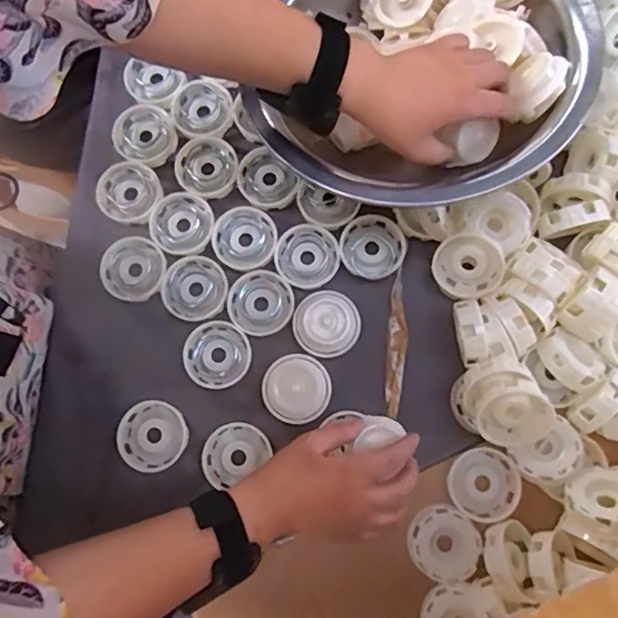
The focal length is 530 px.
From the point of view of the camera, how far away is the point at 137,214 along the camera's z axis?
0.534m

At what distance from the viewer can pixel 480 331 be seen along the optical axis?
0.455m

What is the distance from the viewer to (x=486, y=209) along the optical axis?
19.18 inches

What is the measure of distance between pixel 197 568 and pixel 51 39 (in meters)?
0.332

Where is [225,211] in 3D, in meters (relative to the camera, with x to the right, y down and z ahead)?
(-0.082, -0.095, 0.522)

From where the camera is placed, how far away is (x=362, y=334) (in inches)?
20.06

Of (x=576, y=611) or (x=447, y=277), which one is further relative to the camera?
(x=447, y=277)

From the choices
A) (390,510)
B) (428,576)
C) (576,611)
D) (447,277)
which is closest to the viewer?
(576,611)

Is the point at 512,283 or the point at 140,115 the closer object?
the point at 512,283

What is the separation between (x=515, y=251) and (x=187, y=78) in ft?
1.226

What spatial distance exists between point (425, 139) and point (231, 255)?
215 millimetres

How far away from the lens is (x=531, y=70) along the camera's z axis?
1.396ft

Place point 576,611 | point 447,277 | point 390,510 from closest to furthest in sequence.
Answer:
point 576,611 < point 390,510 < point 447,277

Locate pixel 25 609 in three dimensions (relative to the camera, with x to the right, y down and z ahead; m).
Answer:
(-0.146, 0.155, 0.273)

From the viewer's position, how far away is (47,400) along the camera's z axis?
1.677ft

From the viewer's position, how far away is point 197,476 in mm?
486

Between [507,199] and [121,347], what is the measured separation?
0.384 meters

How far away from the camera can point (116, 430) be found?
0.492 m

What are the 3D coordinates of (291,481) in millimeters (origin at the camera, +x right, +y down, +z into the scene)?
(-13, 122, 376)

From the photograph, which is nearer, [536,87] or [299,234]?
[536,87]

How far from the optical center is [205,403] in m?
0.491

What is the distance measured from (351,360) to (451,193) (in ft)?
0.581

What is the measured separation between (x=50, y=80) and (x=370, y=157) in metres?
0.290
